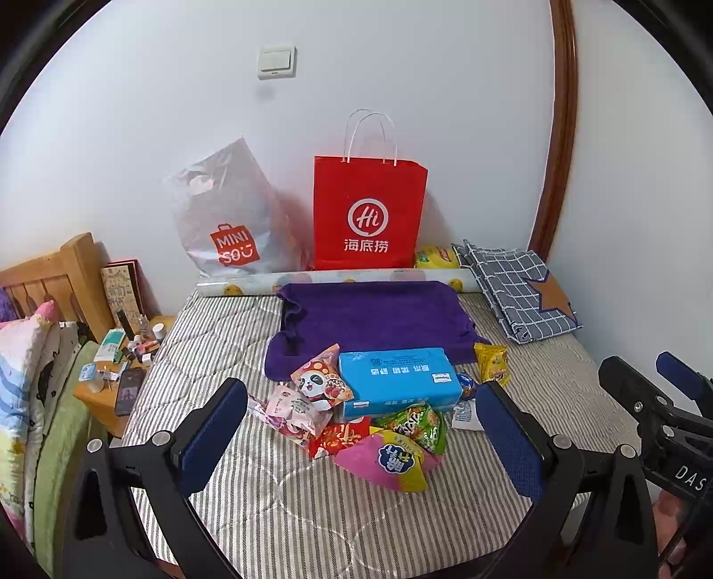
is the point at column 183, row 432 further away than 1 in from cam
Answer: Yes.
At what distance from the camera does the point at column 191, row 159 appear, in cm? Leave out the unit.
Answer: 51.8
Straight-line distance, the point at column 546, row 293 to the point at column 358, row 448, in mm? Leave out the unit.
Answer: 615
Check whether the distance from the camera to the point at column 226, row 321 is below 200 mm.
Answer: No.
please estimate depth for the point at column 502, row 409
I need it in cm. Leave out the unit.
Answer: 8.5
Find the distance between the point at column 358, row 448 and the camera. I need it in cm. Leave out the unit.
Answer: 24.9
